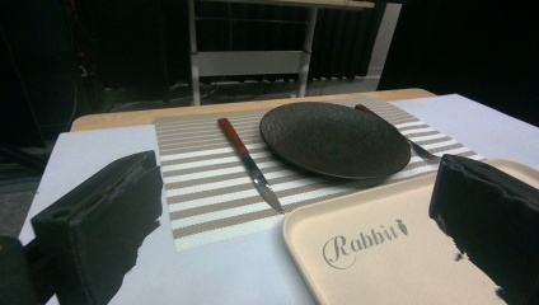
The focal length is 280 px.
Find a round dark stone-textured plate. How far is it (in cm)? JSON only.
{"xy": [332, 139], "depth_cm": 40.3}
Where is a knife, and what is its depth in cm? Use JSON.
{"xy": [261, 183], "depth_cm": 31.5}
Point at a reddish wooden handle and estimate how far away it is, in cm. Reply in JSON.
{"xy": [226, 128], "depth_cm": 40.2}
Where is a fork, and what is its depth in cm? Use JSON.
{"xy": [431, 158], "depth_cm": 39.7}
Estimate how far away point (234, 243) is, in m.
0.25
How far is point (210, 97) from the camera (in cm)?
206.9
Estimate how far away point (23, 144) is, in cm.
121.1
